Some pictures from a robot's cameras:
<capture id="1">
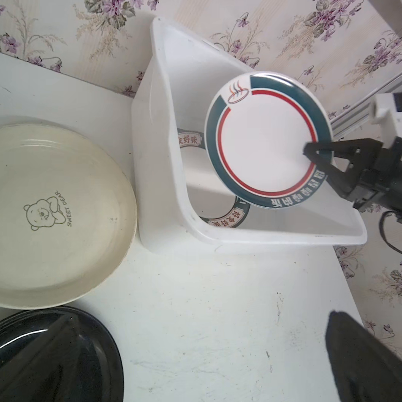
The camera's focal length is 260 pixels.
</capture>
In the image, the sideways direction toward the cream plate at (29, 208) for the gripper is left.
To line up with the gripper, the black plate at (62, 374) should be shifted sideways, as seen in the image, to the right.
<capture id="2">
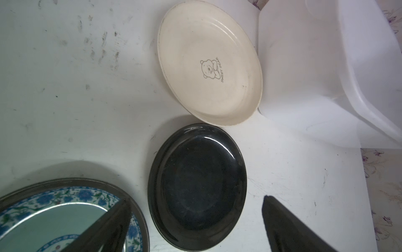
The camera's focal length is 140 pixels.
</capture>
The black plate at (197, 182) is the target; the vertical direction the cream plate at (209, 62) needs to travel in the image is down.
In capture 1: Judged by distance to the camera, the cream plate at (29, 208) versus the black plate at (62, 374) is farther.
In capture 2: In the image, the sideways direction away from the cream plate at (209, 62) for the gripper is left.
